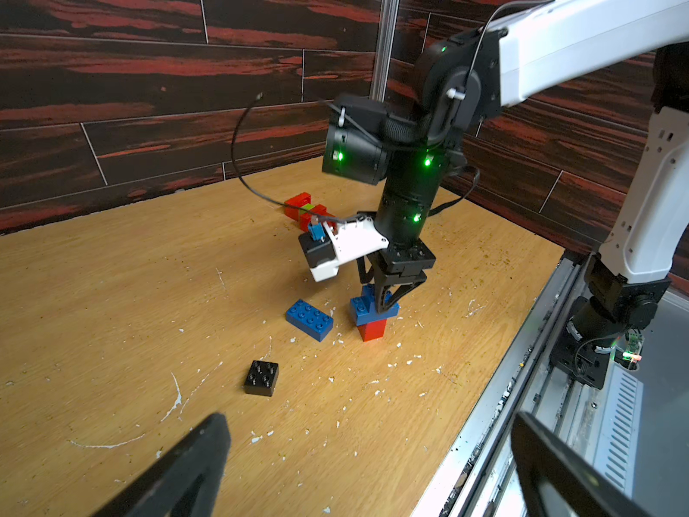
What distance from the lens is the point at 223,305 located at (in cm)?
44.4

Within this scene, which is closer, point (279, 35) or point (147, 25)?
point (147, 25)

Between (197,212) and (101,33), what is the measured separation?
0.921 ft

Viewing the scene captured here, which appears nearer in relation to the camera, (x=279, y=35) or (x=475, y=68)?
(x=475, y=68)

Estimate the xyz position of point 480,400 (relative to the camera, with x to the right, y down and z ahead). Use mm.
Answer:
(182, 176, 373)

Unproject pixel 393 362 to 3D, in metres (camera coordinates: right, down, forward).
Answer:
(0.071, 0.137, 0.400)

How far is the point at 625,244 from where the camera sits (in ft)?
1.12

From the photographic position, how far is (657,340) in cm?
47.1

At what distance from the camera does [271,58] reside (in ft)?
2.13

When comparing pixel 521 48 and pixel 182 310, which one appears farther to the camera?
pixel 182 310

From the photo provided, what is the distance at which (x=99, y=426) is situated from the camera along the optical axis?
0.31 meters

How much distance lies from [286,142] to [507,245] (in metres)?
0.61

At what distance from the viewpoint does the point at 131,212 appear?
58.5 centimetres

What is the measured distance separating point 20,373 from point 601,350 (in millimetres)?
762

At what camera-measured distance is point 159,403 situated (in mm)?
336

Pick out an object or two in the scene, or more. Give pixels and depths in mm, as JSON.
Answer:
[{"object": "black four-stud brick", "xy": [262, 379], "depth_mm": 345}, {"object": "red brick", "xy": [372, 329], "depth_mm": 410}, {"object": "loose blue eight-stud brick", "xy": [309, 319], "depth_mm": 416}]

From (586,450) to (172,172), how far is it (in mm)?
816

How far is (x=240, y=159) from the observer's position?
72.4 cm
